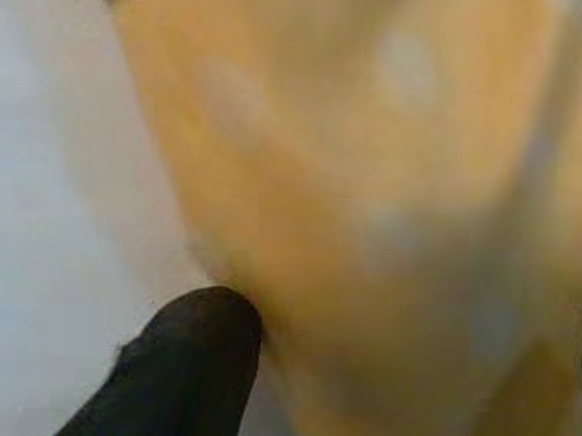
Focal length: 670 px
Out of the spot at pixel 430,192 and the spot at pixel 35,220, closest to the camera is the spot at pixel 430,192.
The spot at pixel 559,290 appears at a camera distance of 9.6 cm.
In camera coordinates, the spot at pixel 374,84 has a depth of 8.6 cm.
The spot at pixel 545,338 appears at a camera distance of 9.8 cm.
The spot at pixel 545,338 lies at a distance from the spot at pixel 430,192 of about 3.1 cm.
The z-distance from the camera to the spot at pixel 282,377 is 10.5 cm.
